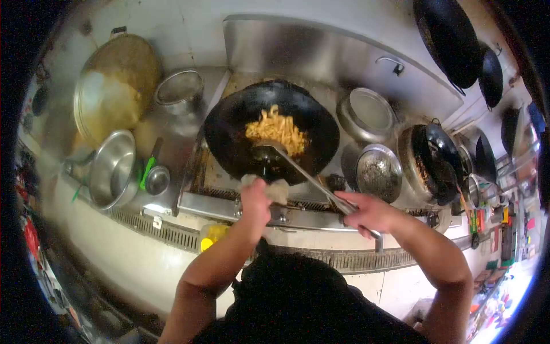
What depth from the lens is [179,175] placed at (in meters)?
0.679

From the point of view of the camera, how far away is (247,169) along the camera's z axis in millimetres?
712

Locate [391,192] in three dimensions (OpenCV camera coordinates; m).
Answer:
(0.528, 0.108, 0.744)

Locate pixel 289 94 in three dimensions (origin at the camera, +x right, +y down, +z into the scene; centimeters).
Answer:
(2.5, -33.8, 73.5)

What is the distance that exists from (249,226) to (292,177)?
33.3cm

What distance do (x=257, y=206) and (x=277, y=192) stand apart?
0.069 m

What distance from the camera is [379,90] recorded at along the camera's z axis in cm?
85.8

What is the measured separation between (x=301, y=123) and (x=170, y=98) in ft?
2.246

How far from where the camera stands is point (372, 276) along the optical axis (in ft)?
4.110

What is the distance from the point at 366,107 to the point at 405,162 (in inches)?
15.27

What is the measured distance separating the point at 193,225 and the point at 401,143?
160.3 cm

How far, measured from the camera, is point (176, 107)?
73.3 centimetres

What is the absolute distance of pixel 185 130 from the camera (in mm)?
746

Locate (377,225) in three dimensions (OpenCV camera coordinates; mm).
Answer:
(185, 108, 303)

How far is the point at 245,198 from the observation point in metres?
0.405

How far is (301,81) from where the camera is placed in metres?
1.016

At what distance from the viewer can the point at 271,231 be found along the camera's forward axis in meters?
1.374
